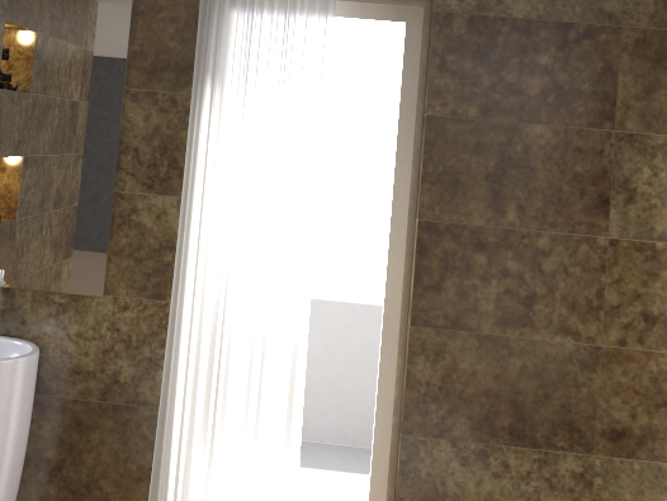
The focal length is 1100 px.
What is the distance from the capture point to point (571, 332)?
12.6 feet

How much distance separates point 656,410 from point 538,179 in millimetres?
838

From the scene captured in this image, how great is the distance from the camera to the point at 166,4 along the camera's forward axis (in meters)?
3.73

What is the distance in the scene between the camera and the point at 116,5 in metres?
3.72

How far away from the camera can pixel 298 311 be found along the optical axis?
378cm

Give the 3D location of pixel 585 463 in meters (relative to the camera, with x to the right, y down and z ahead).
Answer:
(0.82, 0.68, 3.87)

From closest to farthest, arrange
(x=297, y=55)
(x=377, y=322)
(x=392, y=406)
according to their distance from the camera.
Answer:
(x=297, y=55), (x=392, y=406), (x=377, y=322)

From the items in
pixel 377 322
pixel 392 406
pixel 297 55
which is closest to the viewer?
pixel 297 55

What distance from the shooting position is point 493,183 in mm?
3780

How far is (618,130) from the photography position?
376cm

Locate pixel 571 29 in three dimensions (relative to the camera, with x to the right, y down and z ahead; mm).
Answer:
(814, -751, 3728)

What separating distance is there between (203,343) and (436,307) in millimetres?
799

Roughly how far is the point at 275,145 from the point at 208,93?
0.29 meters

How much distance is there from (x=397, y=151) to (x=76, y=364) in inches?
52.3

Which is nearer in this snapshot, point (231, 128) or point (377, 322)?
point (231, 128)

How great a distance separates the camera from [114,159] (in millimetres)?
3775

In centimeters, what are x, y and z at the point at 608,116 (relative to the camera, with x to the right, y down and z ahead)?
(93, -46, 376)

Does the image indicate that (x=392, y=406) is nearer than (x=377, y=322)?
Yes

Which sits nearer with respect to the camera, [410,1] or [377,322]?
[410,1]

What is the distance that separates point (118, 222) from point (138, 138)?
0.30 meters

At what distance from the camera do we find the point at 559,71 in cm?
374

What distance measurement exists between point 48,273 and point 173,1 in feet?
3.39

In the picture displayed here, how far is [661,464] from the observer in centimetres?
387
